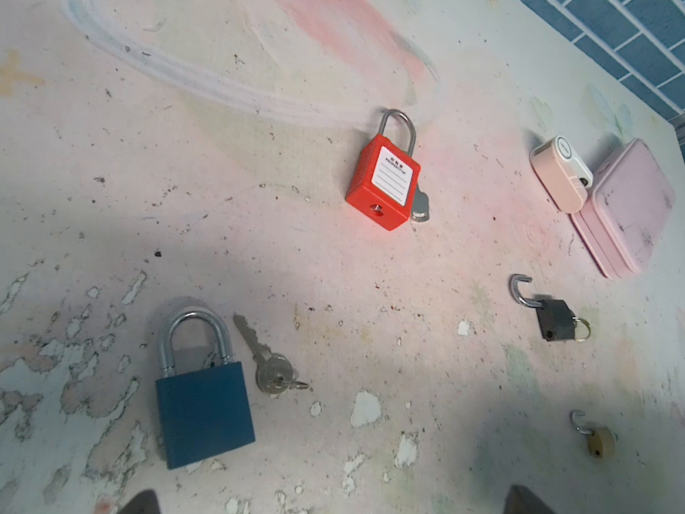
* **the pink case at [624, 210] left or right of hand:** right
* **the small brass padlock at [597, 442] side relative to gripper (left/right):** right
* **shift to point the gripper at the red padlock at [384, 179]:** right 0.038 m, up 0.027 m
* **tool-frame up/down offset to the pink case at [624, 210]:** down 0.034 m
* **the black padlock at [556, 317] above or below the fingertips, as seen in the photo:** above
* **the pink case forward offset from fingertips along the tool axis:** 0.318 m
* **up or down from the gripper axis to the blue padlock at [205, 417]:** down
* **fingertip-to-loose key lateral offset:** left 0.030 m
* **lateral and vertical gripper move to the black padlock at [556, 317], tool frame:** right 0.189 m, down 0.084 m
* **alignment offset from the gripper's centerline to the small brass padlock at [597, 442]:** right 0.216 m, down 0.162 m
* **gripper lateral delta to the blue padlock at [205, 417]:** left 0.052 m
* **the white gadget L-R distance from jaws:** right 0.225 m
